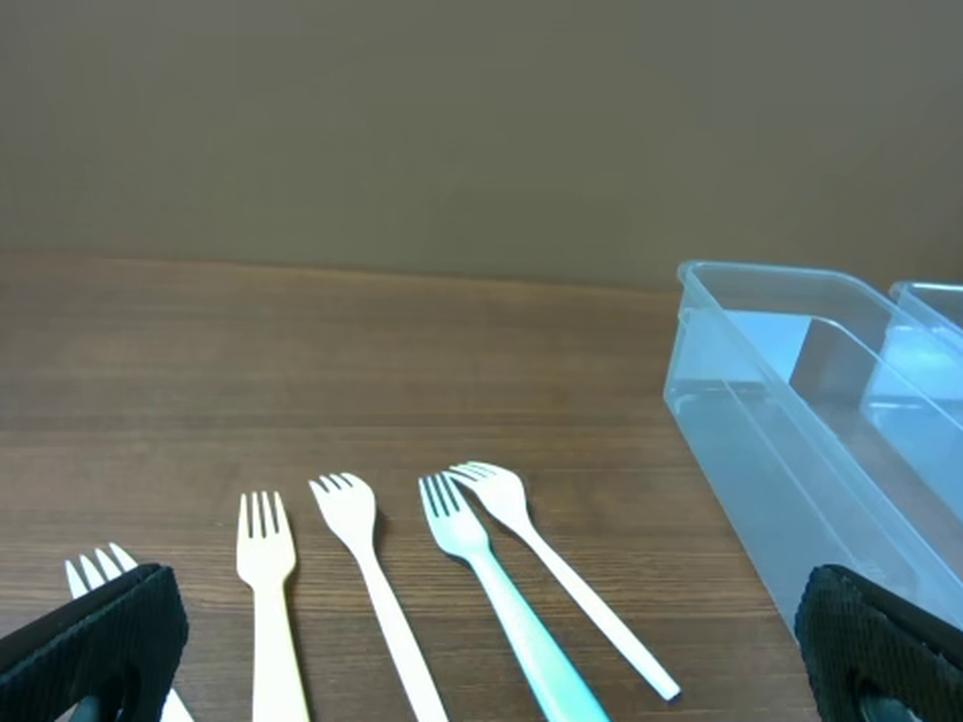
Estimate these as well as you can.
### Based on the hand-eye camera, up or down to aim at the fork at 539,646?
Down.

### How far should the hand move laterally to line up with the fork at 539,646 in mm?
Right by 18 mm.

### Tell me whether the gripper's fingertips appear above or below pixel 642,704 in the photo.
Above.

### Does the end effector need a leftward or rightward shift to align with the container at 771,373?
Right.

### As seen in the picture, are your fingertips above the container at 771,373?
No.

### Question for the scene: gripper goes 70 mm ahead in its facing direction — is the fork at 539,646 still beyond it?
Yes.

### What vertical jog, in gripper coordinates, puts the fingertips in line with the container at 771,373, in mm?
Down by 72 mm.

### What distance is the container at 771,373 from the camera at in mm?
321 mm.

